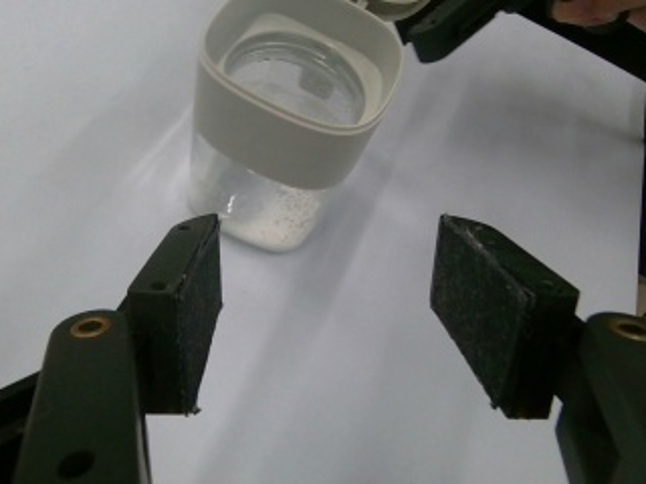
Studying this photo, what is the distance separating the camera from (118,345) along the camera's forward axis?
0.064 metres

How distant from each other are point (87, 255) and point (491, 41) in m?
0.363

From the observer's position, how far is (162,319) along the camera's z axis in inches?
2.81

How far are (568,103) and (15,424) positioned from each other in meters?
0.427

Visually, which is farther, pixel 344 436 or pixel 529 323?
pixel 344 436

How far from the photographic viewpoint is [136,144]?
0.798 ft

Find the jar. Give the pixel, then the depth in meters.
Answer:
(291, 130), 0.152 meters

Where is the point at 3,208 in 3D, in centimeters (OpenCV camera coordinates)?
(-16.0, -1.7, 20.5)

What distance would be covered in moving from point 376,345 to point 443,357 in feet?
0.126

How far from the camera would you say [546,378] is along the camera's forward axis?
0.079 meters

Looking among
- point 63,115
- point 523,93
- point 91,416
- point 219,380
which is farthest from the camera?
point 523,93

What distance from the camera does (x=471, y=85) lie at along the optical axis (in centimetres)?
35.2

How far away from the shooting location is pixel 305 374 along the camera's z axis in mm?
215

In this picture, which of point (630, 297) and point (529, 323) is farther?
point (630, 297)

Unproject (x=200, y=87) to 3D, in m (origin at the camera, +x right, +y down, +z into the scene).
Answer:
(-0.045, -0.056, 0.156)

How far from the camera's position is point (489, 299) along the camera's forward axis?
0.085m

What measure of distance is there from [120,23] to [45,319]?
20.3cm

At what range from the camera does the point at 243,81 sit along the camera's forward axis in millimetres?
200
